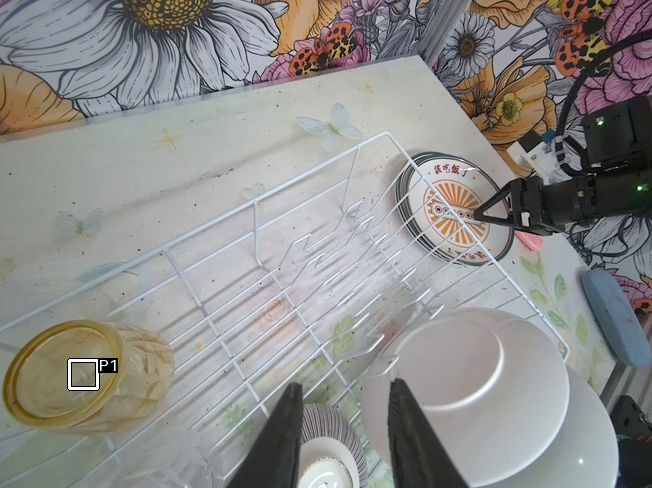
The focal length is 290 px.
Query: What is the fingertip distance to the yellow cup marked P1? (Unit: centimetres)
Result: 20.1 centimeters.
